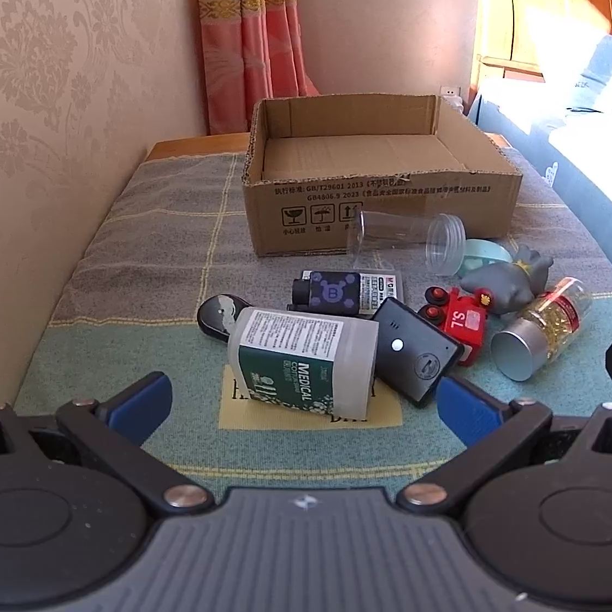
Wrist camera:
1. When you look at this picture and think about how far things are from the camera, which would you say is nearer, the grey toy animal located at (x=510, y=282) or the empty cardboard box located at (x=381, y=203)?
the grey toy animal
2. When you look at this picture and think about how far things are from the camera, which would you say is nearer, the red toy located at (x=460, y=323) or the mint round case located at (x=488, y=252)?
the red toy
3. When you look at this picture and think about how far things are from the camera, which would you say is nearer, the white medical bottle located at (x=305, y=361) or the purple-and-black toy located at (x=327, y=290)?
the white medical bottle
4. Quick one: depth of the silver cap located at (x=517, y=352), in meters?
0.244 meters
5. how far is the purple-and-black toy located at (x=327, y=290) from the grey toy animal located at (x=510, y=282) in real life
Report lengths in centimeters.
13.9 centimeters
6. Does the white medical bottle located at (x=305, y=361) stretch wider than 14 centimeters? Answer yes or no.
no
